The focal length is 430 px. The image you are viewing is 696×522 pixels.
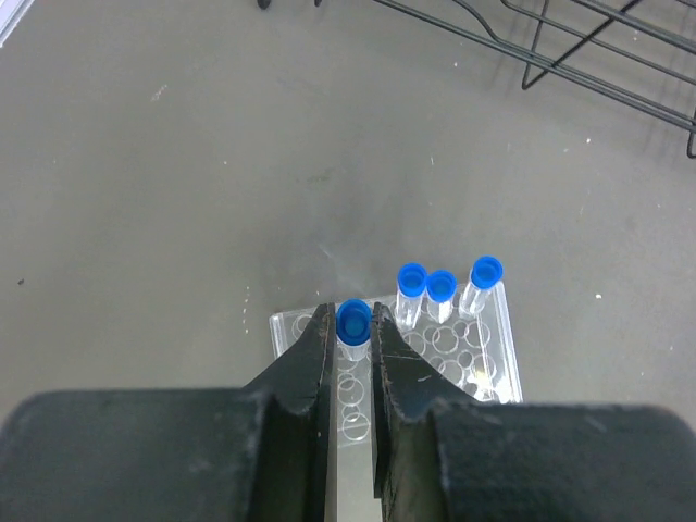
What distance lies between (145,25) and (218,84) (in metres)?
0.06

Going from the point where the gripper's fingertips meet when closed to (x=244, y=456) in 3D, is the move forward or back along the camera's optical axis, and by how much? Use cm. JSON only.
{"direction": "back", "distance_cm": 11.0}

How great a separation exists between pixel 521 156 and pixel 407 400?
255mm

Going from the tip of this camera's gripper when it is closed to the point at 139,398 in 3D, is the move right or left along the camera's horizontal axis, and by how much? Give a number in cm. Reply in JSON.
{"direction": "left", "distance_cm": 1.8}

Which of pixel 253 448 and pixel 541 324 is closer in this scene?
pixel 253 448

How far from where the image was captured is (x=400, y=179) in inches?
10.76

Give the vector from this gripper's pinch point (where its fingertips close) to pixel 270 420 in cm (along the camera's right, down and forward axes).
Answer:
(-0.9, -0.3, -10.7)

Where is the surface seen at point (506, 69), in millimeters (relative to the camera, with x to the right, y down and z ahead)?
(104, -131, 286)

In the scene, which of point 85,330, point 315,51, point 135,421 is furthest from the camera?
point 315,51

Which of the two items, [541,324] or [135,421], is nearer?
[135,421]

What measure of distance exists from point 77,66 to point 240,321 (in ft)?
0.61

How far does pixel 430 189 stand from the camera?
0.902 feet

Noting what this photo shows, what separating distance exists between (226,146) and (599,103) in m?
0.25

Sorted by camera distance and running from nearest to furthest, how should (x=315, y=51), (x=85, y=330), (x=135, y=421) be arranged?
(x=135, y=421)
(x=85, y=330)
(x=315, y=51)

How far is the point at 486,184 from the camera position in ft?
0.92

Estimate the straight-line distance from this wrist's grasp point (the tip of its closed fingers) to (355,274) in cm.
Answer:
11.8

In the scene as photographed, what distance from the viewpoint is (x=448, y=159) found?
0.28 metres

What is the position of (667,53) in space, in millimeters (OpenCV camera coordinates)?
(222, -147, 297)

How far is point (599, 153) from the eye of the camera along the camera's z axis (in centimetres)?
28.9

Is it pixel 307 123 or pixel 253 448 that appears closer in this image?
pixel 253 448

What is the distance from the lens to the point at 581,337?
280 mm

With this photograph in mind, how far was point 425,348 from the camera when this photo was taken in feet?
0.88

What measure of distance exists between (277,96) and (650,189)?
261 mm

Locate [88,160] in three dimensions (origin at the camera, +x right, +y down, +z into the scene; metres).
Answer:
(-0.160, -0.061, 0.254)

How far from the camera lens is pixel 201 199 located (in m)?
0.26

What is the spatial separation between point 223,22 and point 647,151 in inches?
11.76

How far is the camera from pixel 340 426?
0.26m
